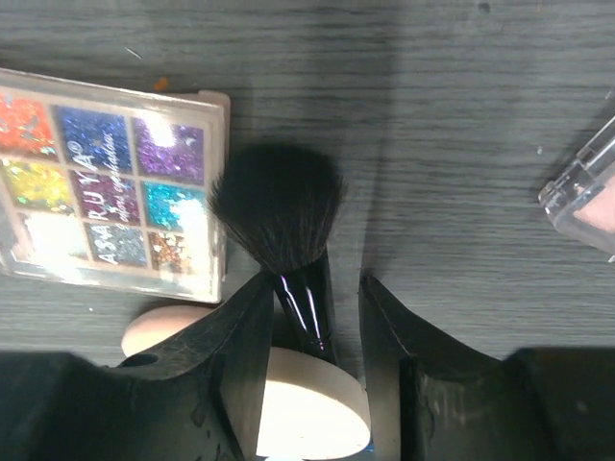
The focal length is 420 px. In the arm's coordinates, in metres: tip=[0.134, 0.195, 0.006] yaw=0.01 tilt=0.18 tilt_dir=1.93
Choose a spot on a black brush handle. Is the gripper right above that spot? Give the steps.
Black brush handle: at (303, 290)
Where the gripper would land: (314, 285)
Offset right in the picture: about -0.003 m
Offset up in the picture: about 0.010 m
Picture right, in the arm's axes = (cos(yaw), sin(yaw)) = (cos(0.01), sin(0.01)) = (1.000, 0.010)
Picture up, in the arm's axes = (-sin(yaw), cos(yaw)) = (-0.010, 1.000)
Move = offset right * picture right + offset up * picture up = -0.003 * (1.000, 0.010) + 0.010 * (-0.010, 1.000) = (-0.003, 0.010) m
Target = tip + move = (0.134, 0.195) + (-0.003, 0.010) = (0.131, 0.205) m
Distance to move = sqrt((-0.003)^2 + 0.010^2) = 0.010 m
Lined up (within 0.02 m)? 0.010 < 0.02, so yes
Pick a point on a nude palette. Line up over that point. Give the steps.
Nude palette: at (86, 162)
Where the gripper would land: (314, 285)
Offset right in the picture: about -0.059 m
Offset up in the picture: about 0.054 m
Picture right, in the arm's axes = (cos(yaw), sin(yaw)) = (cos(0.01), sin(0.01)) = (1.000, 0.010)
Picture up, in the arm's axes = (-sin(yaw), cos(yaw)) = (-0.010, 1.000)
Move = offset right * picture right + offset up * picture up = -0.059 * (1.000, 0.010) + 0.054 * (-0.010, 1.000) = (-0.060, 0.053) m
Target = tip + move = (0.134, 0.195) + (-0.060, 0.053) = (0.074, 0.248) m
Distance to move = sqrt((-0.060)^2 + 0.053^2) = 0.080 m
Lined up before the move (within 0.02 m)? 0.080 >= 0.02, so no
